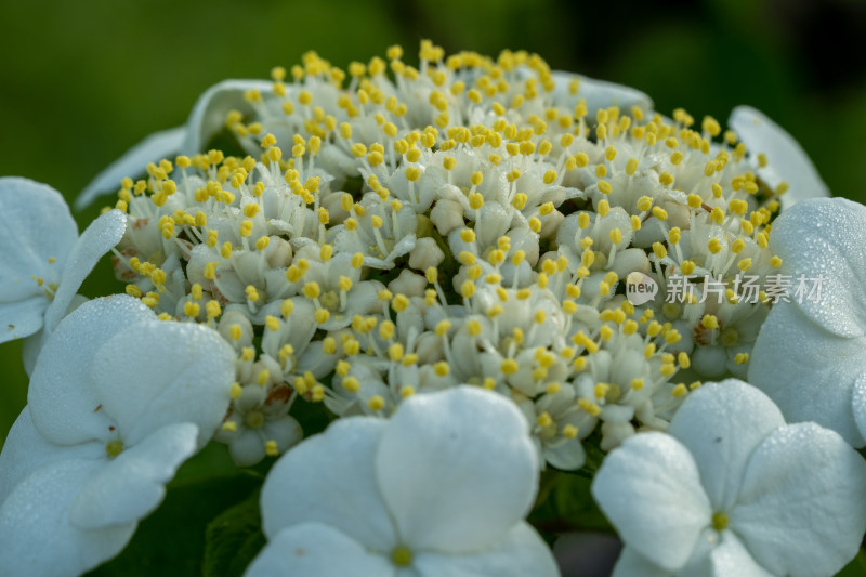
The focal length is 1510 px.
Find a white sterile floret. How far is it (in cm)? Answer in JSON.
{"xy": [408, 495], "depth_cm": 10.9}
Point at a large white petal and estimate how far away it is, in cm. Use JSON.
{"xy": [456, 469], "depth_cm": 10.9}
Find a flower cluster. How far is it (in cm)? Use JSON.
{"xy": [456, 248], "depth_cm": 12.7}
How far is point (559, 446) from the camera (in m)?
0.12
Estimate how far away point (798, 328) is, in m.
0.12
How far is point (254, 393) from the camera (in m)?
0.12
